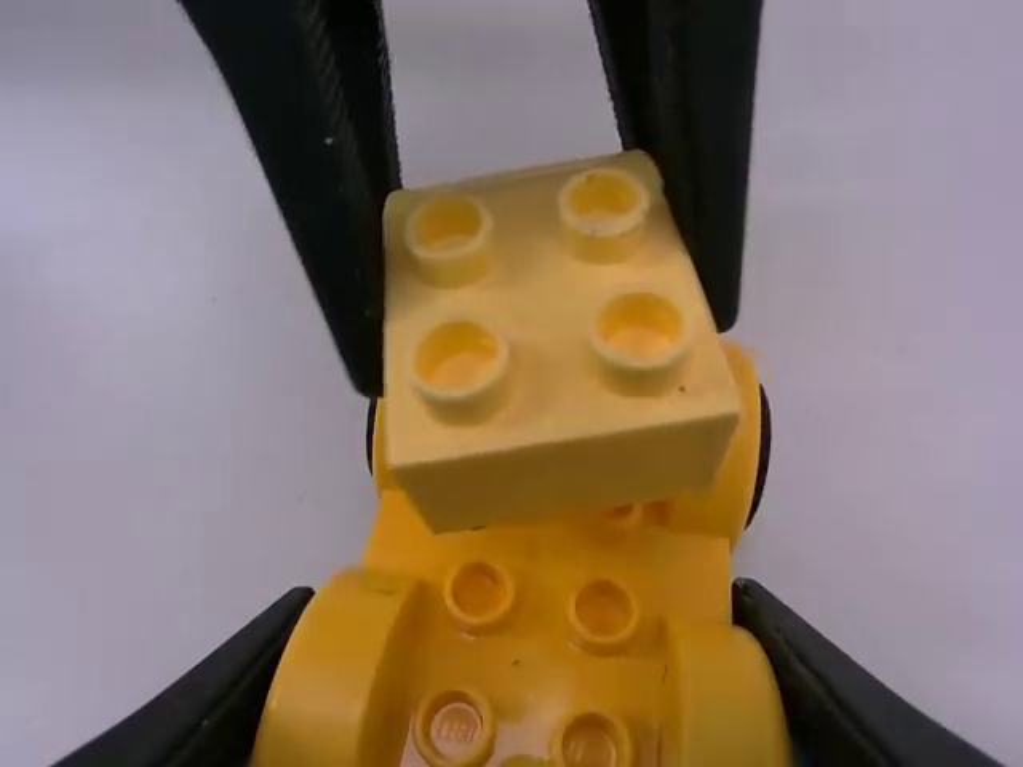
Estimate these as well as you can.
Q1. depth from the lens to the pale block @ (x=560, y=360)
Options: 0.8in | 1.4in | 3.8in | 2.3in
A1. 2.3in

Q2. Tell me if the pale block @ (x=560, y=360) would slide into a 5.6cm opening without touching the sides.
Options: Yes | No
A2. Yes

